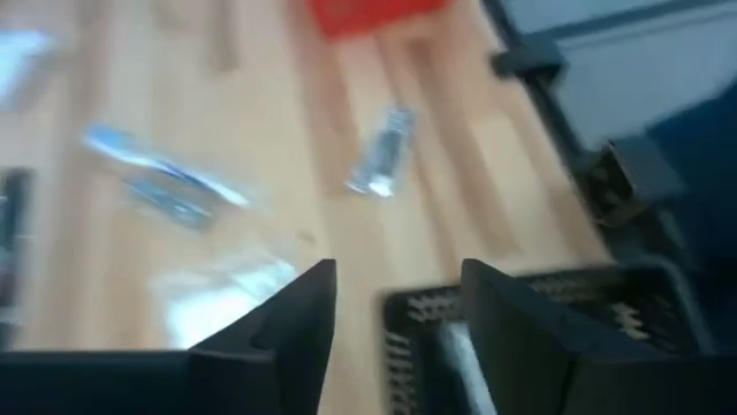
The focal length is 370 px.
| lens-to-point at (85,181) distance | 306 millimetres. |
| the point at (162,181) depth from viewpoint | 293 millimetres. |
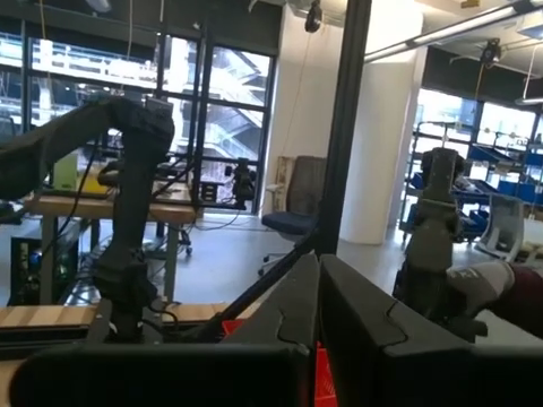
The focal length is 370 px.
| lens-to-point at (471,23) distance | 2932 millimetres. |
| the point at (175,84) depth from viewpoint | 3957 millimetres. |
